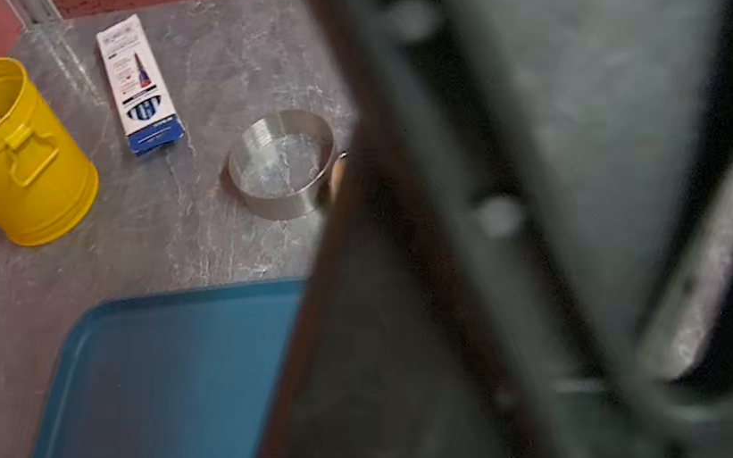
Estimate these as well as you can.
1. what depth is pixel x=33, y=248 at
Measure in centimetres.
46.0 centimetres
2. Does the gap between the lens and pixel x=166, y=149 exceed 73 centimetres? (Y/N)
N
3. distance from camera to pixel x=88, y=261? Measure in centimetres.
44.4 centimetres
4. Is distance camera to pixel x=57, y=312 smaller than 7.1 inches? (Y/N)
N
